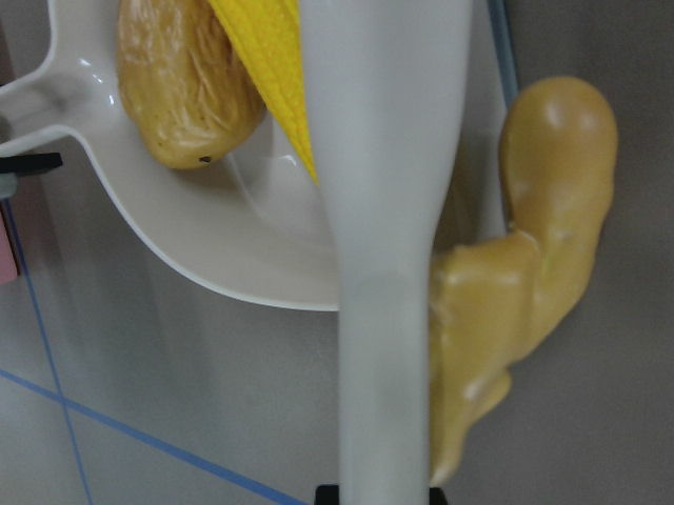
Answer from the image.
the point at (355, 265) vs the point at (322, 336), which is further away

The point at (322, 336).

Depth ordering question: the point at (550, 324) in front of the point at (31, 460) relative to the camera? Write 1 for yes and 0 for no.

1

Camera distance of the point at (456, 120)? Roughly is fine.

12 cm.

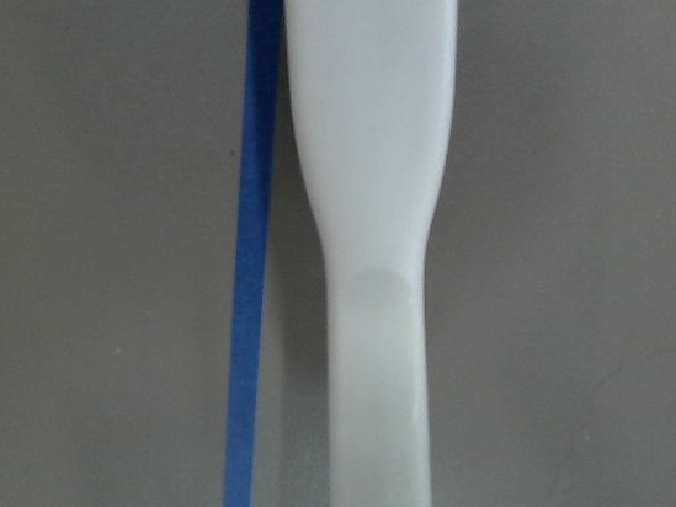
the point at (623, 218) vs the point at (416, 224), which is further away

The point at (623, 218).

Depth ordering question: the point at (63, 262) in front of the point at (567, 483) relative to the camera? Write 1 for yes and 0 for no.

1

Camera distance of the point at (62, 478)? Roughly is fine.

20 cm.

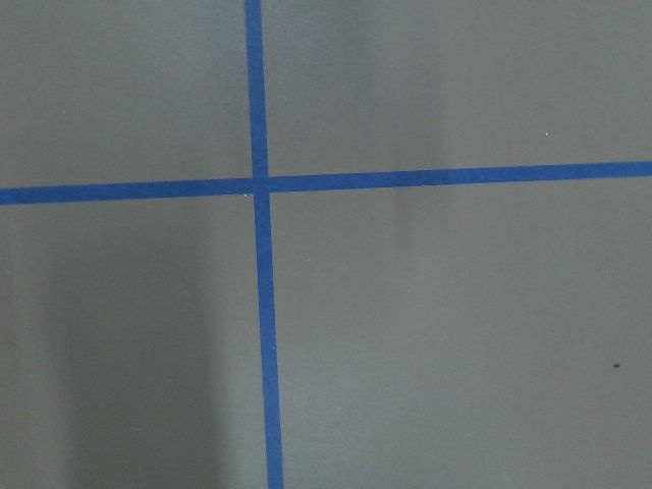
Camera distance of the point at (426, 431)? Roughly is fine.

30 cm.

